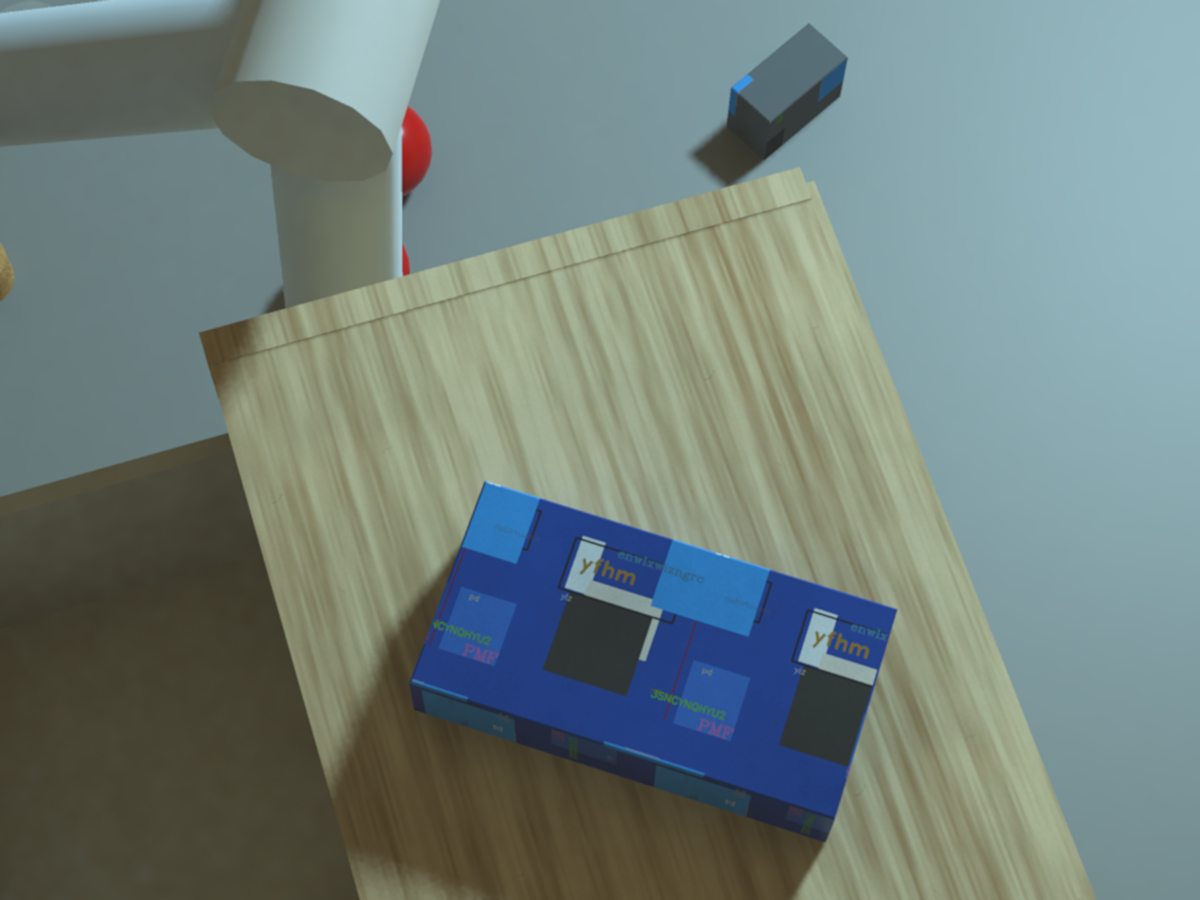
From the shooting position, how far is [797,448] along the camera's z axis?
0.944 metres

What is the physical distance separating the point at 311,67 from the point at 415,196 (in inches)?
32.95

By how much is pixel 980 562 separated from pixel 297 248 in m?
0.712

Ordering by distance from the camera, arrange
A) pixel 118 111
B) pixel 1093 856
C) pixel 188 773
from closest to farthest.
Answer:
pixel 118 111 → pixel 188 773 → pixel 1093 856

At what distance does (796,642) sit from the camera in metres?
0.880

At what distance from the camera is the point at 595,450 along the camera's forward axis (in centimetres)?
94.3

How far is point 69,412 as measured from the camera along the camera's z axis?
1.663 m

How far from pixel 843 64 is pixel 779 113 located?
61mm

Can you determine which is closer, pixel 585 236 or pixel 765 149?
pixel 585 236

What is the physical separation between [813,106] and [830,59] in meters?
0.038

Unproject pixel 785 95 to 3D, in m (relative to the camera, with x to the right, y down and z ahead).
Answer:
(0.125, -0.238, 1.700)

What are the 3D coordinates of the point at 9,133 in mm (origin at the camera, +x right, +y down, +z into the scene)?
(-233, -125, 998)

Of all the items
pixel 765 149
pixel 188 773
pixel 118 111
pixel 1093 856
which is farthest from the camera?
pixel 765 149

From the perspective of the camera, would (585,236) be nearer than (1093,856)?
Yes

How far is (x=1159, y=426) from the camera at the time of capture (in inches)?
65.72

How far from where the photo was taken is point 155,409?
5.462 ft

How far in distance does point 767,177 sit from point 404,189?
736 millimetres

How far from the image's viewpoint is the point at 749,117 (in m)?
1.712

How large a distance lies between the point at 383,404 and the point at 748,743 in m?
0.195

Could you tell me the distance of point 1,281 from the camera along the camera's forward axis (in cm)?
167.7

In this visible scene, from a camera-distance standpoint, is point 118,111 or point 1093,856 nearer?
point 118,111

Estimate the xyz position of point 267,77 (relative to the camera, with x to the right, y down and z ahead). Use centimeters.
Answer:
(-11.7, -13.1, 89.1)

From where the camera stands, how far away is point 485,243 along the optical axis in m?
1.715
